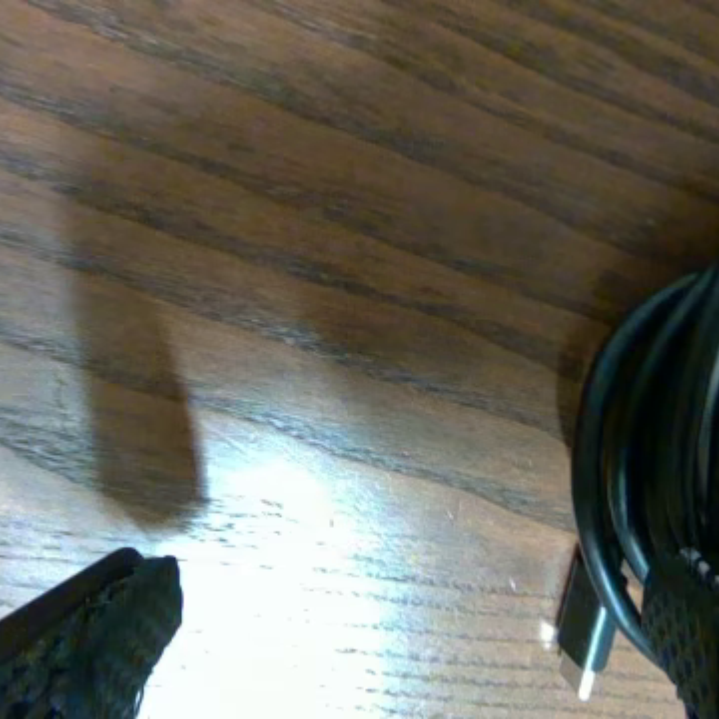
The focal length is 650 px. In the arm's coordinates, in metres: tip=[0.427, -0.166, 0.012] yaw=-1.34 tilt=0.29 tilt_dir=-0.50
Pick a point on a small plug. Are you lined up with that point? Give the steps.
Small plug: at (586, 628)
Going straight down, the gripper lands at: (389, 526)
Error right in the image ≈ 0.037 m
Error up in the image ≈ -0.022 m
Image right, in the arm's axes = (cos(yaw), sin(yaw)) = (cos(-1.34), sin(-1.34)) = (0.229, -0.973)
Image up, in the arm's axes = (-sin(yaw), cos(yaw)) = (0.973, 0.229)
Move = error right × image right + error up × image up = 0.037 × (0.229, -0.973) + (-0.022) × (0.973, 0.229) = (-0.013, -0.041) m
Target = tip + move = (0.427, -0.166) + (-0.013, -0.041) = (0.414, -0.207) m
Distance to move = √((-0.013)² + (-0.041)²) = 0.043 m
Lined up (within 0.02 m)? 0.043 ≥ 0.02, so no
